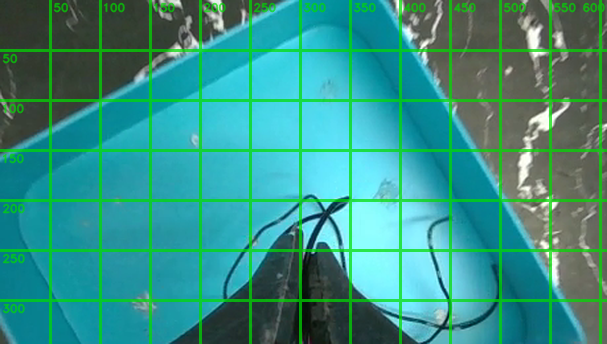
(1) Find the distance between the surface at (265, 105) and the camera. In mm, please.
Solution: 270
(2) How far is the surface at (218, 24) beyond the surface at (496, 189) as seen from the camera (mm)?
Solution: 62
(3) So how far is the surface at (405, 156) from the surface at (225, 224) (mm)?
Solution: 90
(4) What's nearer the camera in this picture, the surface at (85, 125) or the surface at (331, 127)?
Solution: surface at (85, 125)
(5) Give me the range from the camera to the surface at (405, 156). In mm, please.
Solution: 271
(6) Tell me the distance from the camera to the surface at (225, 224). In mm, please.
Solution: 264
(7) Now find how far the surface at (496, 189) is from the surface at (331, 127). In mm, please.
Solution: 87
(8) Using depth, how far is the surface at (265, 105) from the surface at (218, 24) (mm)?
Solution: 46
